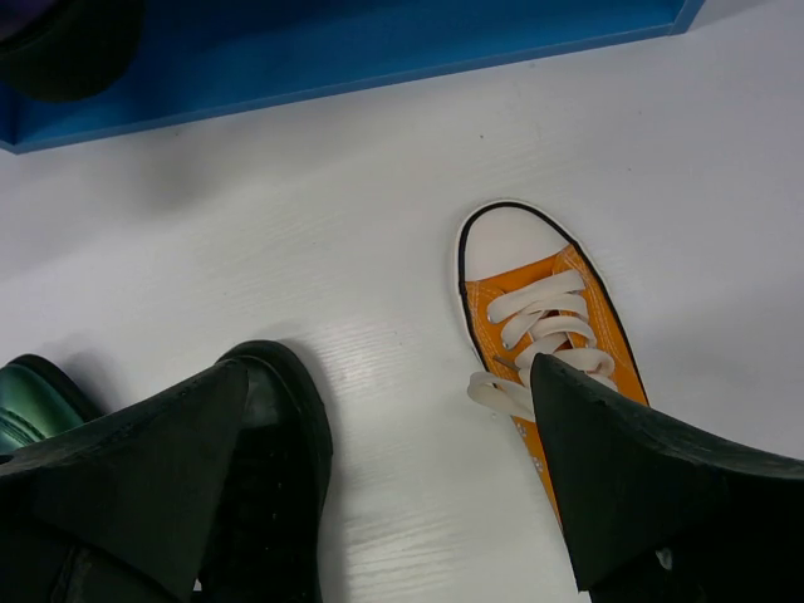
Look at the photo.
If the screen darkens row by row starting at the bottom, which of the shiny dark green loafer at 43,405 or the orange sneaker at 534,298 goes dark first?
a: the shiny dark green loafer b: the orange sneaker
a: the shiny dark green loafer

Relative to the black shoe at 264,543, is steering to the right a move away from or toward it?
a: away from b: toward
a: away from

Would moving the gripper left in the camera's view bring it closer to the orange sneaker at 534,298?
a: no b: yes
a: no

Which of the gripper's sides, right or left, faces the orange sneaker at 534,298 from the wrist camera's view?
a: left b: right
b: right

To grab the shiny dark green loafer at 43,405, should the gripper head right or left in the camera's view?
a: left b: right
a: left

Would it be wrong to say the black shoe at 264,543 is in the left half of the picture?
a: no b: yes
a: no

